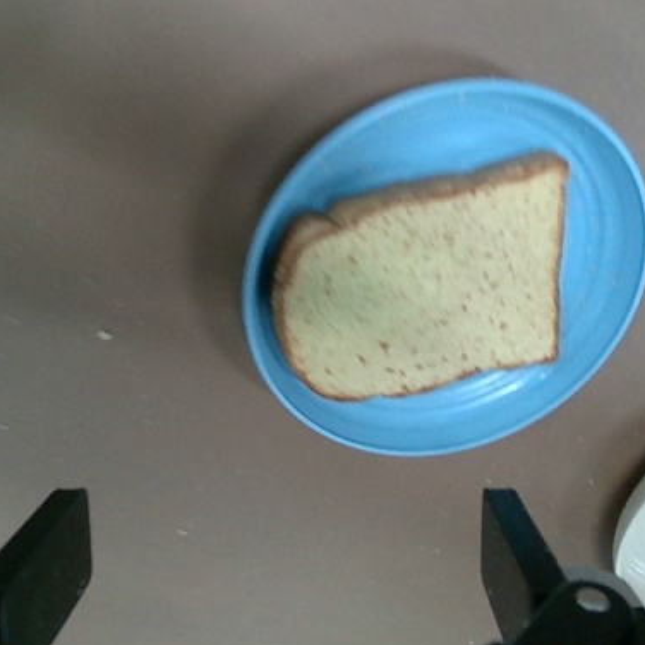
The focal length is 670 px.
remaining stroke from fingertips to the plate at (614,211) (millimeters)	162
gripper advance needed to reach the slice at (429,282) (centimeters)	14.9
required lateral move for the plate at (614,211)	right
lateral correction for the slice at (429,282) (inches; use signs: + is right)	2.2
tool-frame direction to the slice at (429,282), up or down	up
